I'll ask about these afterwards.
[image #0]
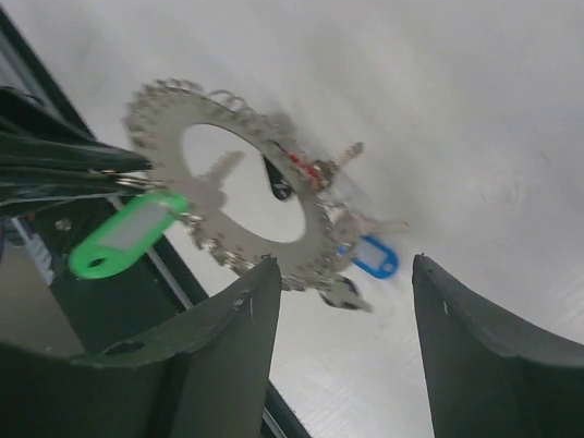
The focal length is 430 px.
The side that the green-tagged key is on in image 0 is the left.
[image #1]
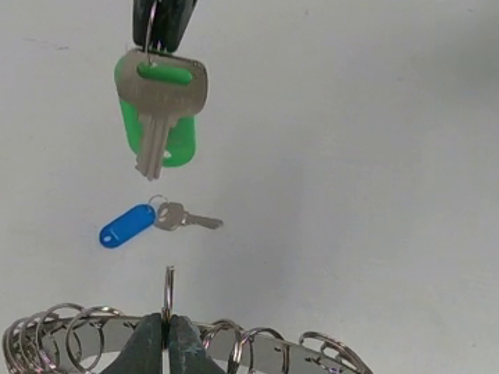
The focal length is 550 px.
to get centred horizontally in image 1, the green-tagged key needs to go right.
